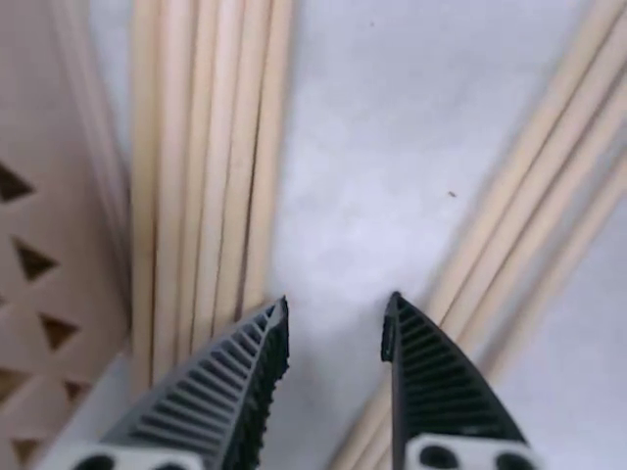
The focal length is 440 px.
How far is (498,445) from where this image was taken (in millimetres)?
77

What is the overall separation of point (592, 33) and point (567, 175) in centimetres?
3.2

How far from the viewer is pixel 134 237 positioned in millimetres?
118

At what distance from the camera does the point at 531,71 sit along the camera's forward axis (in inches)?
4.01

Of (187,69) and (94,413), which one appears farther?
(94,413)

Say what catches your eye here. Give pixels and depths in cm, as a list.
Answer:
- basket wall [44,196]: 9.1 cm

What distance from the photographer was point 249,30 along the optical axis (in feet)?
0.32

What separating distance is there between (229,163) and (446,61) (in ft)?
0.18

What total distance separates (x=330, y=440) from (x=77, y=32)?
137mm

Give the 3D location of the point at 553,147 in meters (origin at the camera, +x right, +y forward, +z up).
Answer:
(0.059, 0.106, 0.020)

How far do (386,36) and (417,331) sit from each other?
0.228ft

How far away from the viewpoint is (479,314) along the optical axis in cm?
12.4

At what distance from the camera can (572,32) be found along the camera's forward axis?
0.323 ft

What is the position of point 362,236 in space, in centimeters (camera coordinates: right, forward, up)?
(1.6, 11.9, -0.2)

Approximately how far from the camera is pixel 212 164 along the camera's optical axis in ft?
0.36

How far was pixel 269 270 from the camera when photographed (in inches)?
4.89

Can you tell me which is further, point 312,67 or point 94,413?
point 94,413
